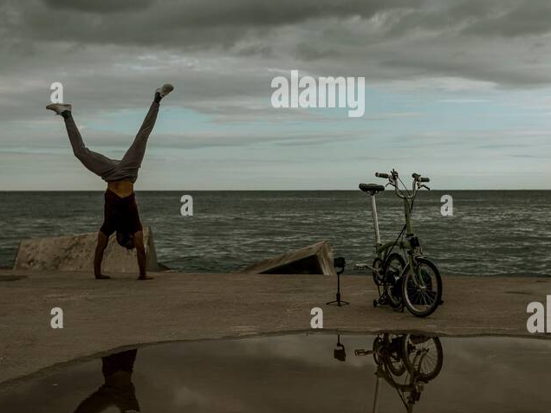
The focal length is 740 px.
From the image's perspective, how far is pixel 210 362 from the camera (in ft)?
20.5

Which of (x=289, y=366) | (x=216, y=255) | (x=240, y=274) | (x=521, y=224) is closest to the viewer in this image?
(x=289, y=366)

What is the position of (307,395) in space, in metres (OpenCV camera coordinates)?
(0.22, 1.28, 5.22)

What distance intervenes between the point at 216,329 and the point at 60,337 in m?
1.49

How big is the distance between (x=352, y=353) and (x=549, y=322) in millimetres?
2545

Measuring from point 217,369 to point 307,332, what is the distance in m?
1.70

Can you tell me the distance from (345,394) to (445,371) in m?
1.04

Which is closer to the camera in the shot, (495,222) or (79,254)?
(79,254)

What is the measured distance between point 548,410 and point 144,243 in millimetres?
8031

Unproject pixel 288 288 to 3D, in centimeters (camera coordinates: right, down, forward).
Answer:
(20, 115, 1062)

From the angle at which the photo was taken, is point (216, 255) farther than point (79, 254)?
Yes

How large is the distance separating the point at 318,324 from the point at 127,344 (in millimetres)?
1980

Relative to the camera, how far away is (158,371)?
5969mm

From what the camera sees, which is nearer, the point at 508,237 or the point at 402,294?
the point at 402,294

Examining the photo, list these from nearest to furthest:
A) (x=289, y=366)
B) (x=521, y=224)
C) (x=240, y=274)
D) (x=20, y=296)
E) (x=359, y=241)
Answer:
(x=289, y=366) → (x=20, y=296) → (x=240, y=274) → (x=359, y=241) → (x=521, y=224)

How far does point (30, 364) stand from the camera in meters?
6.31

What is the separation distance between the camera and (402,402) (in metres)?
5.04

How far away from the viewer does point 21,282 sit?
11.8m

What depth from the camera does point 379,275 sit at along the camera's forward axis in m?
8.88

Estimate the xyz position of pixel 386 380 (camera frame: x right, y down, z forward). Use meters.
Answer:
(0.83, 1.29, 5.62)

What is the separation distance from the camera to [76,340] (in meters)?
7.19

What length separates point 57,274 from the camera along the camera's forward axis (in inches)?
510

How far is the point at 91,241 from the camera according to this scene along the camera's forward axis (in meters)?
14.2
